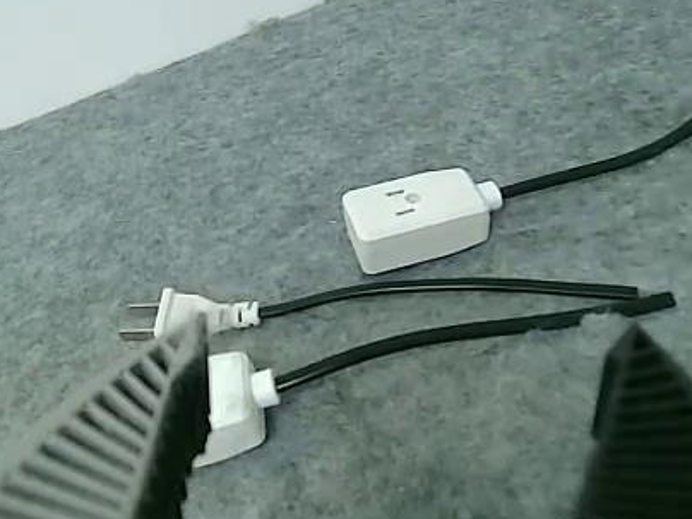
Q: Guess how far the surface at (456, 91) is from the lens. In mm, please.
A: approx. 362 mm
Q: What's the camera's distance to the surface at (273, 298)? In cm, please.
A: approx. 29.5 cm
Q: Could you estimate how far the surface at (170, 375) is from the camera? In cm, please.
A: approx. 10.7 cm
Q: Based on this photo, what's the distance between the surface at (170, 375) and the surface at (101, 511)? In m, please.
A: approx. 0.025 m
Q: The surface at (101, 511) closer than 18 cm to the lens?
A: yes
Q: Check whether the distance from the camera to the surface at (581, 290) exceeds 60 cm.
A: no
